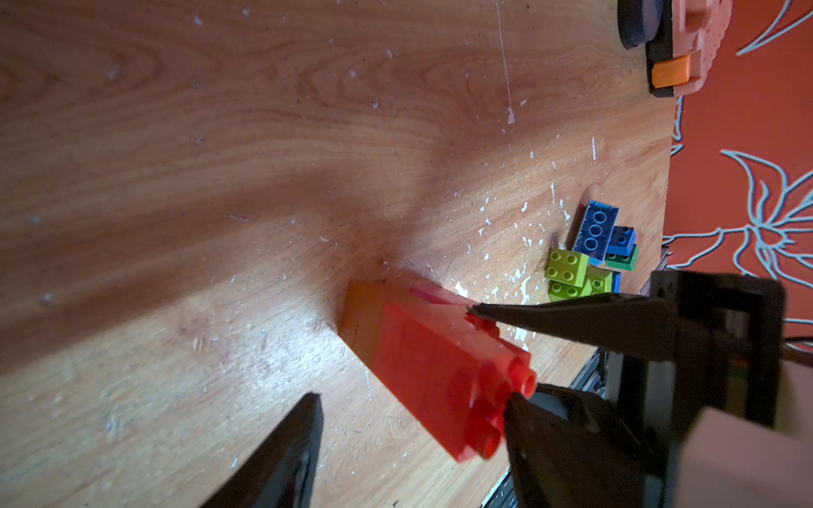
**Question:** With a barrier placed midway between the dark blue brick at (602, 214) and the red lego tower, which side of it in the image, right or left, would the arm reach to grab the red lego tower?
**Answer:** left

**Question:** Camera's-eye view: which sideways move, right or left, would carry the gripper clear of the dark blue brick at (602, 214)?
**Answer:** left

**Question:** Stretching a string straight from the camera to each, which of the dark blue brick at (602, 214) or the red lego tower needs less string?
**Answer:** the red lego tower

**Question:** Turn the image upside down: which of the red lego tower or the dark blue brick at (602, 214) would now appear lower?
**Answer:** the dark blue brick

